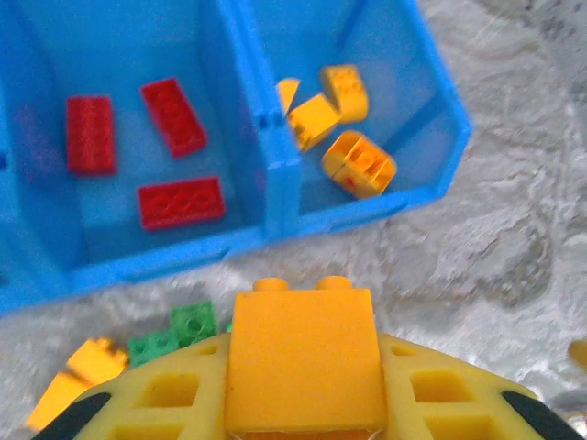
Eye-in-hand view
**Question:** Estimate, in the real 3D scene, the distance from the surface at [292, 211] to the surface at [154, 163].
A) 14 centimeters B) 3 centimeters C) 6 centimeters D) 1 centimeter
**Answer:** A)

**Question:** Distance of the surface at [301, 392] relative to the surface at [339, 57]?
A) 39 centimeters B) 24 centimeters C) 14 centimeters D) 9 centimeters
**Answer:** A)

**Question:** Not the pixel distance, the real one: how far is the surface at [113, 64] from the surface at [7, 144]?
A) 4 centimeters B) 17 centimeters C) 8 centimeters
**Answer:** B)

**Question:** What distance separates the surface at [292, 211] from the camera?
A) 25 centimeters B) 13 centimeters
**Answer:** A)

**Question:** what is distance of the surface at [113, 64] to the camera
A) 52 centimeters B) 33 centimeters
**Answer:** B)

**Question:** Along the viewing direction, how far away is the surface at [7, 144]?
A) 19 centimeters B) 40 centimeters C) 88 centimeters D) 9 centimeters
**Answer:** A)

